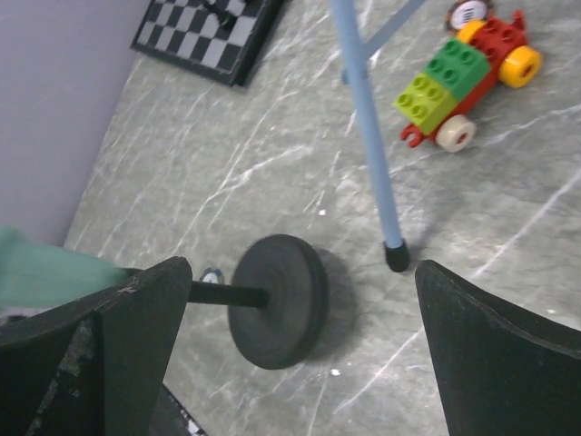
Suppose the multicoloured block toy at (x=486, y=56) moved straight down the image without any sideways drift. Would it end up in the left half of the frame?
No.
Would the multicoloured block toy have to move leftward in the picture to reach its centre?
Yes.
